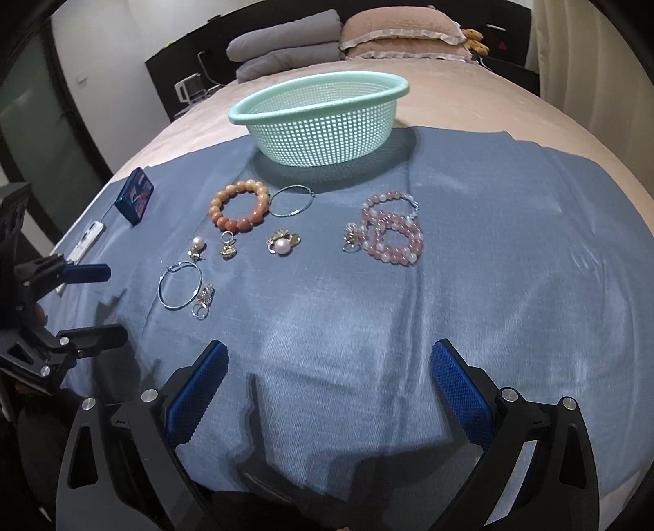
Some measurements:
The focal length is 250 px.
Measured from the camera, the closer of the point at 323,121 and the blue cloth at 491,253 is the blue cloth at 491,253.
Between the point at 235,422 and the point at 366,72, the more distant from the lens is the point at 366,72.
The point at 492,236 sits 6 inches from the camera.
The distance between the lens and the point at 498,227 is 6 inches.
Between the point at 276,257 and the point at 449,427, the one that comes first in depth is the point at 449,427.
